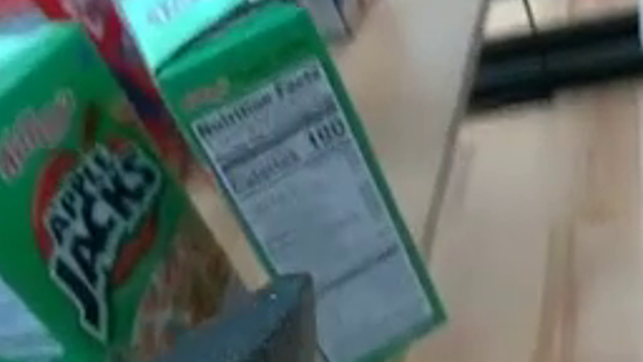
**Find the distance between the surface at (187, 81) and the camera. (in mm)**
About 196 millimetres.

**Tell me the distance from the viewpoint to the surface at (498, 119). (in mm)**
About 604 millimetres.

**The surface at (244, 74) or the surface at (596, 111), which one's closer?**
The surface at (244, 74).

